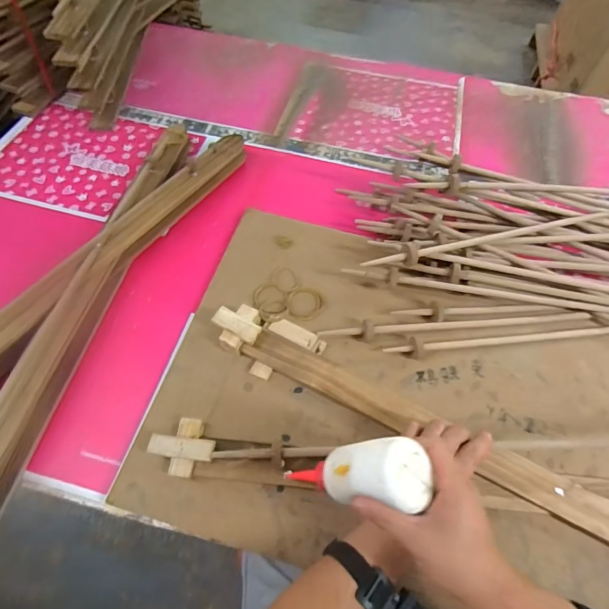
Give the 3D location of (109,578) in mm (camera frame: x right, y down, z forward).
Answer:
(-458, 644, 955)

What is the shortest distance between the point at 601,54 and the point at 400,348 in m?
1.59

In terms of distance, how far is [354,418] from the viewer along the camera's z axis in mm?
547

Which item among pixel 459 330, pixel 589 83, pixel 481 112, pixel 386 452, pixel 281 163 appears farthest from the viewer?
pixel 589 83

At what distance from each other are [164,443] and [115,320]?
0.727 feet

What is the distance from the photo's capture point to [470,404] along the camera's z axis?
566 millimetres

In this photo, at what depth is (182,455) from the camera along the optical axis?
0.49 metres

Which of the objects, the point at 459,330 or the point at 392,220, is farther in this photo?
the point at 392,220

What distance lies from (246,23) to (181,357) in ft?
7.94

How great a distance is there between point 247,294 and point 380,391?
254 millimetres

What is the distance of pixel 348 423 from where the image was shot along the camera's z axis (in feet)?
1.80

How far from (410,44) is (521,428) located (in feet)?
6.71

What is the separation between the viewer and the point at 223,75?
95.3 centimetres

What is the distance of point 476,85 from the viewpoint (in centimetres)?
94.3

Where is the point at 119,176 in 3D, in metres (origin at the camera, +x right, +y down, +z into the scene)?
(-0.352, -0.244, 0.775)

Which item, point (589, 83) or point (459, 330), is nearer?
point (459, 330)

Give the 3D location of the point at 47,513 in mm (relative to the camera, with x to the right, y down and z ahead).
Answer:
(-618, 503, 977)

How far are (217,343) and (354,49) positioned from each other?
1.93 meters

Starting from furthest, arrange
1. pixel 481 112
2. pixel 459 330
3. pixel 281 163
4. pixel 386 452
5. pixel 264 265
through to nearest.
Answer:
pixel 481 112 → pixel 281 163 → pixel 264 265 → pixel 459 330 → pixel 386 452

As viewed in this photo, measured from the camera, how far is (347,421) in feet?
1.80

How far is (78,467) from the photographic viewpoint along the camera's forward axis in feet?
1.78

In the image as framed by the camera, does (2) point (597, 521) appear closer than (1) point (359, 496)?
No

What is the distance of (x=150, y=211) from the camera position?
26.52 inches
